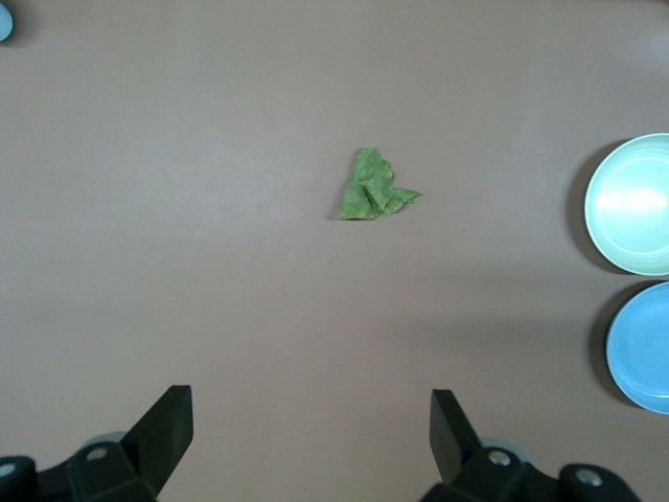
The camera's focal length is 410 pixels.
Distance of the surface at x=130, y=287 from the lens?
0.629 m
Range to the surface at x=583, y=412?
0.612 m
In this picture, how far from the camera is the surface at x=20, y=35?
0.610 m
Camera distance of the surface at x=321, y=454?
0.634 m
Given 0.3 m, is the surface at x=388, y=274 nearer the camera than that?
nope
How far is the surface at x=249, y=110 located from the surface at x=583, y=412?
0.681 m
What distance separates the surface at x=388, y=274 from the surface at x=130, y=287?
0.401 m
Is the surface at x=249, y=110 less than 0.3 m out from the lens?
nope
